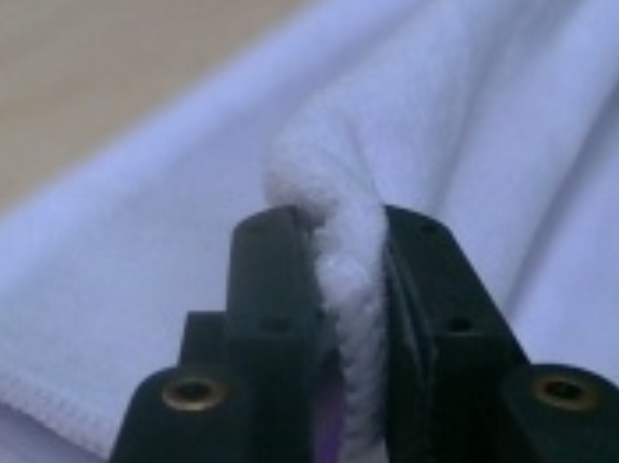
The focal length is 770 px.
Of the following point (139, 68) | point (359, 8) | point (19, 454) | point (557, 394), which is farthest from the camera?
point (359, 8)

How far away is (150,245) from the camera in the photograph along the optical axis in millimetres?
227

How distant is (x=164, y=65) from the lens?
0.302 meters

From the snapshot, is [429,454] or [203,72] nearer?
[429,454]

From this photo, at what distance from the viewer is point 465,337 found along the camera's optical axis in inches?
3.03

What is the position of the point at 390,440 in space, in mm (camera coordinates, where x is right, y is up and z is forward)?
(10, -25, 93)

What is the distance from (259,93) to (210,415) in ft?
0.794

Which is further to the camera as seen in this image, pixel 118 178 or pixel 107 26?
pixel 107 26

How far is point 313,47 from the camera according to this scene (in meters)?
0.329

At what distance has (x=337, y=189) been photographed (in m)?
0.121

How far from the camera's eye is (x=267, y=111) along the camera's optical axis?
0.291m

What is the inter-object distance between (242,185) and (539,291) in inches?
4.39

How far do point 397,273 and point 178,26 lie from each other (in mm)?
256

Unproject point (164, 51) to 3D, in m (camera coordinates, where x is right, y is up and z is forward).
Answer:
(-0.059, 0.073, 0.308)

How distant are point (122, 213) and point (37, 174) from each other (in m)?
0.037

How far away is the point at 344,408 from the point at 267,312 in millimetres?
21

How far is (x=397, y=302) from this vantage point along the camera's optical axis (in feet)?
0.303

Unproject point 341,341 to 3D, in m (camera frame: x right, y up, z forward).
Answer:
(0.004, -0.013, 0.095)

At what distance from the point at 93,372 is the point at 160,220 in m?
0.061

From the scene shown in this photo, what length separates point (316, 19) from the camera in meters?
0.346

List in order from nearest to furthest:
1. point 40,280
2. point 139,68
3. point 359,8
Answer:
1. point 40,280
2. point 139,68
3. point 359,8

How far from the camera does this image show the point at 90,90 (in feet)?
0.918

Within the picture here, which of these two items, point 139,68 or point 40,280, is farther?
point 139,68
